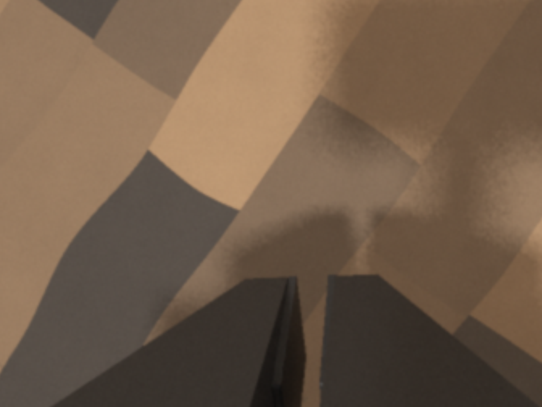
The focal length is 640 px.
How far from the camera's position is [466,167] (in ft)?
0.476

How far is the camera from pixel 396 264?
14.8 cm

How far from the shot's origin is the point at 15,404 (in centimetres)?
17.4

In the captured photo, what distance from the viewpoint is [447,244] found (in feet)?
0.474

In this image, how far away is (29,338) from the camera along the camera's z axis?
0.572 ft

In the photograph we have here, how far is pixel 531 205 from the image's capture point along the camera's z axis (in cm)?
13.9

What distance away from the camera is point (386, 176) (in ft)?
0.494

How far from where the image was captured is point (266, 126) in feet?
0.529

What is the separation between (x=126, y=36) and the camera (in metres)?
0.176
